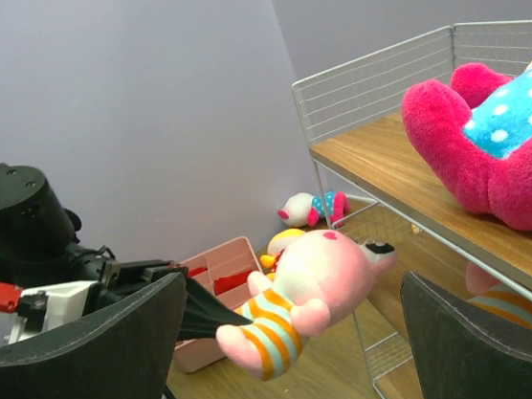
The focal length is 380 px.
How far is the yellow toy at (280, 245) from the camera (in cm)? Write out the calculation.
True size ≈ 11.7 cm
Edges: (266, 268), (293, 228)
Size in the image = sqrt((293 - 266)^2 + (268 - 228)^2) = 48 px
Depth = focal length * true size / size in the image = 380 * 11.7 / 48 = 92.6 cm
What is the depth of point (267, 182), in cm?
108.5
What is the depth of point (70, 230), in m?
0.312
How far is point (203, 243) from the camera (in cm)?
99.8
